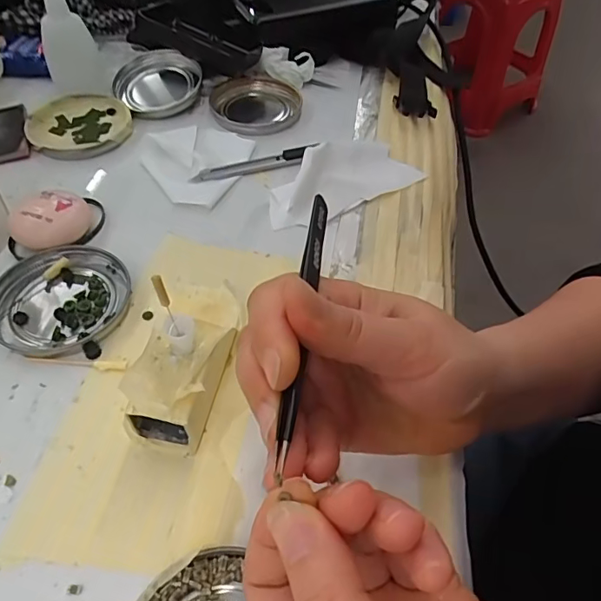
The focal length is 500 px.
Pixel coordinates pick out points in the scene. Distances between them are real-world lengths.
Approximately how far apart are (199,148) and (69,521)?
0.279m

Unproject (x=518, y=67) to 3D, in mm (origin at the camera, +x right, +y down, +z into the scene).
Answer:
(843, -903, 1942)

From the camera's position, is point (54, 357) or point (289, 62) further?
point (289, 62)

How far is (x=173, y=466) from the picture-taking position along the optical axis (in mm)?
242

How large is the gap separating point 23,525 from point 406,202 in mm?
295

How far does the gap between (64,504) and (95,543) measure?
0.082 ft

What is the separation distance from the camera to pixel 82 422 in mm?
254

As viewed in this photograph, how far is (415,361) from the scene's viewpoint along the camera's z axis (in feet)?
0.594

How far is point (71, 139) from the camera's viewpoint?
405mm

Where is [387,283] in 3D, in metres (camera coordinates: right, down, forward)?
(0.055, -0.011, 0.318)

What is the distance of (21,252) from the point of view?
321mm

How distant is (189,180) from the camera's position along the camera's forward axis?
36.9 centimetres

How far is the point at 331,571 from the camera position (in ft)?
0.423

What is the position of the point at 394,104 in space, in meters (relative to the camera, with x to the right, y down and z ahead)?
(0.081, -0.168, 0.431)

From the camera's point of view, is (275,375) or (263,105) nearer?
(275,375)

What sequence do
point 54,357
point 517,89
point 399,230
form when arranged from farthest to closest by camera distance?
point 517,89 → point 399,230 → point 54,357

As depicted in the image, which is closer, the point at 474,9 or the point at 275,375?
the point at 275,375

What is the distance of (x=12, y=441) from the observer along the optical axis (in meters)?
0.248

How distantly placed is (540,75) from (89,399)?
2066mm

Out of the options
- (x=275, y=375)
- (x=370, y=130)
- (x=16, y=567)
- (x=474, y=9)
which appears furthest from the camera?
(x=474, y=9)

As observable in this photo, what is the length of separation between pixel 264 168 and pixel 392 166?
98 millimetres

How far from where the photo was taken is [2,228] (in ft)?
1.076

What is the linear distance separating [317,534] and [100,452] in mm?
149
